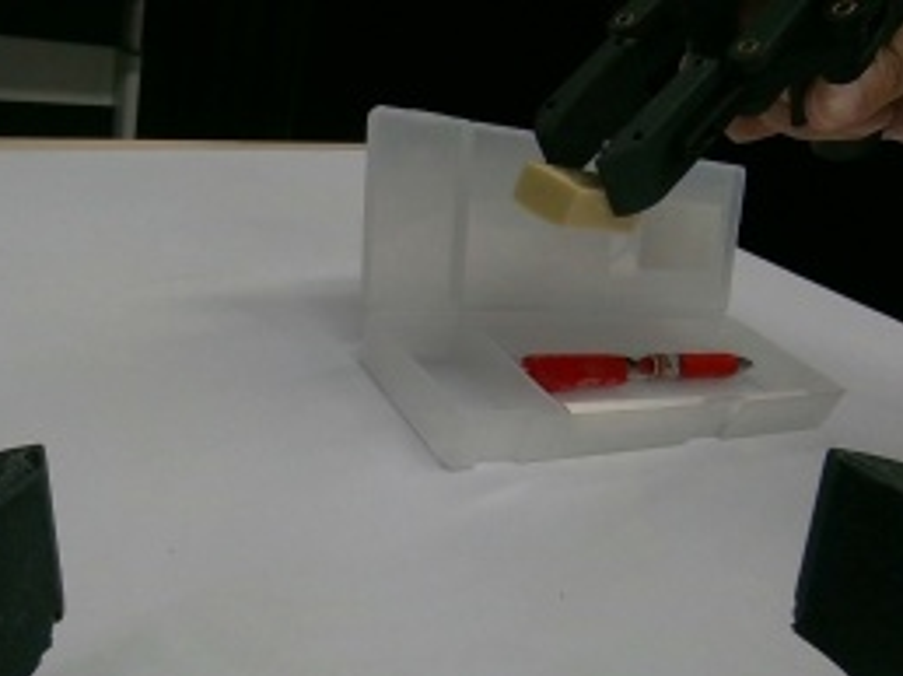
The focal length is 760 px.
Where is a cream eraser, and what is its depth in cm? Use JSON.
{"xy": [558, 190], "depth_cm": 21.1}
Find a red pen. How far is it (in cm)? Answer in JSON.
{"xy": [565, 373], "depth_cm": 30.5}
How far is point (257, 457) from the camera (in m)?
0.23
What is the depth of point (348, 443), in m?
0.25
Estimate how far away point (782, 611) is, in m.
0.23
